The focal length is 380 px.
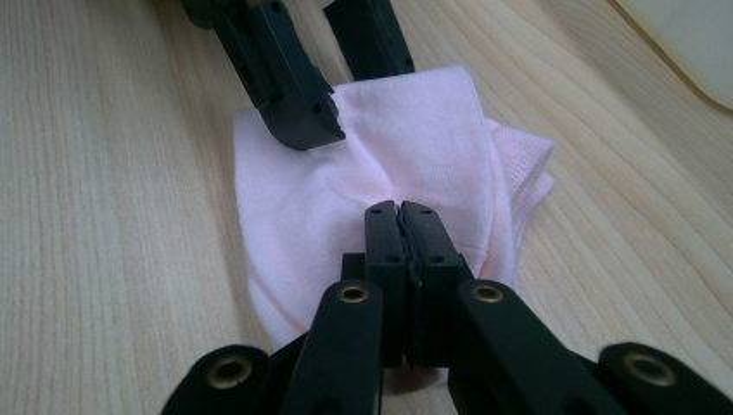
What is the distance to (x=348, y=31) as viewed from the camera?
130 mm

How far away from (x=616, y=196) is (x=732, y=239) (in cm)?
4.3

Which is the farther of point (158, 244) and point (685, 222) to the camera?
point (685, 222)

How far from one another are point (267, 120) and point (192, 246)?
4.5 cm

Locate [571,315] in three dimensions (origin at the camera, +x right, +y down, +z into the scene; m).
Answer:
(0.064, 0.034, 0.117)

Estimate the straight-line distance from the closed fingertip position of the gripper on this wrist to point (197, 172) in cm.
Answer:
6.9

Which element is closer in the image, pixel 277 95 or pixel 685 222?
pixel 277 95

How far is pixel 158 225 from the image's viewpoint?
11.6 cm

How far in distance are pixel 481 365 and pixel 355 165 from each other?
62 mm

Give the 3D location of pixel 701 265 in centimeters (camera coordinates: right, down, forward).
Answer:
(11.7, 2.0, 13.0)

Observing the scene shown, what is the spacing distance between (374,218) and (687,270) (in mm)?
120

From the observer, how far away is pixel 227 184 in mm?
125

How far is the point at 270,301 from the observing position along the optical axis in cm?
8.9

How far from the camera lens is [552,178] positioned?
0.443 feet

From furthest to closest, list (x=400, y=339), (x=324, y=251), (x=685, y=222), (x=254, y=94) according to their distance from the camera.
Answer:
(x=685, y=222), (x=254, y=94), (x=324, y=251), (x=400, y=339)

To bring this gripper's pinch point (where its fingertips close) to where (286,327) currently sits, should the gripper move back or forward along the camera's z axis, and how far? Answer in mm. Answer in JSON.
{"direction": "back", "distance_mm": 25}

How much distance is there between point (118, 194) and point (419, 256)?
0.103 metres

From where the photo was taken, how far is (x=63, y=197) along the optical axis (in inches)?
4.61

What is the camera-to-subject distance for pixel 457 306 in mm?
63

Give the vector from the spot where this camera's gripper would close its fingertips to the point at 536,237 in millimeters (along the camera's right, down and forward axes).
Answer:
(50, 4, 16)

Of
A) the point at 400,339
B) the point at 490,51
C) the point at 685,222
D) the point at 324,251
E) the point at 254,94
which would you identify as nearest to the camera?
the point at 400,339

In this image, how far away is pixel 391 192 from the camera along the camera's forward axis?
0.332ft

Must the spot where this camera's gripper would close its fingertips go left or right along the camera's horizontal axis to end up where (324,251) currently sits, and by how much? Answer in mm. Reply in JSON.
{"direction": "left", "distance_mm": 19}

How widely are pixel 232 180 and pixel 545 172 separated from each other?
114mm

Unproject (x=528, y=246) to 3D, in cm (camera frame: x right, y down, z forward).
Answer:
(5.5, 1.3, 12.6)

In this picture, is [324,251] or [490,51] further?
[490,51]

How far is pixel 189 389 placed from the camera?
48mm
